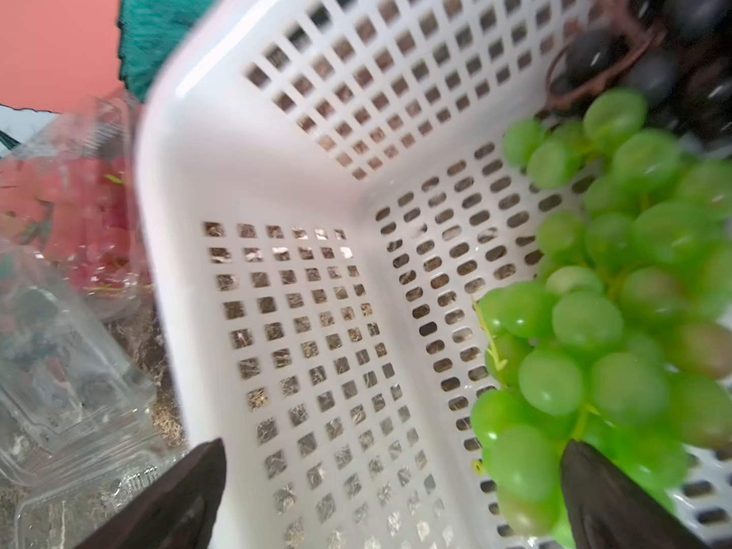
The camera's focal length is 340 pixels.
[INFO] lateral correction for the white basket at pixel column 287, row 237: Left: 4.8 cm
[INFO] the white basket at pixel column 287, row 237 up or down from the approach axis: Up
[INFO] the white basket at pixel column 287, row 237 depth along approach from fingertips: 8.1 cm
